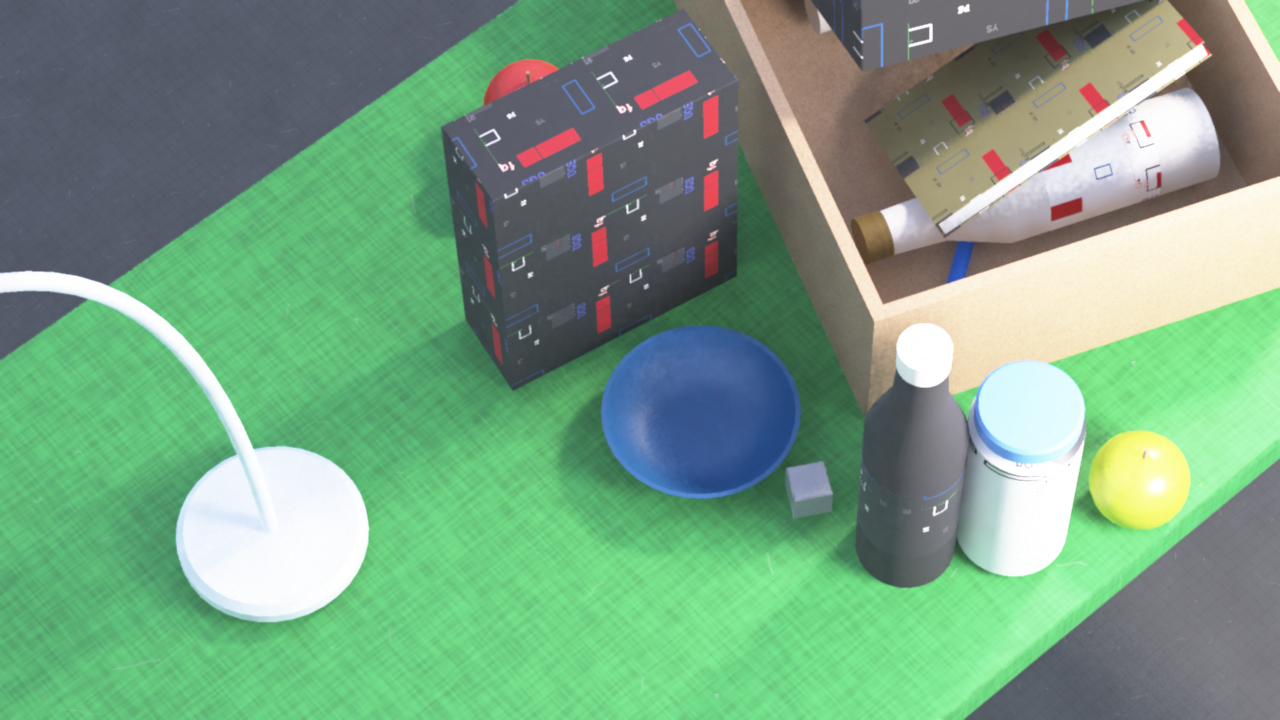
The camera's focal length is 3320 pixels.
Question: Is the surface at (161, 297) nearer than 10 ft to the camera or not? Write 1 for yes and 0 for no.
Answer: 1

Question: Tell me how far into the scene the box near (595, 197) sits, measured from the camera. (in feet)
Answer: 6.3 ft

Question: Please tell me the depth of the jar near (1021, 467) as seen from the camera. (in feet)
Answer: 6.1 ft

Question: how far away is the bowl near (700, 411) from the camera in this shot
(in feet)
Answer: 6.7 ft

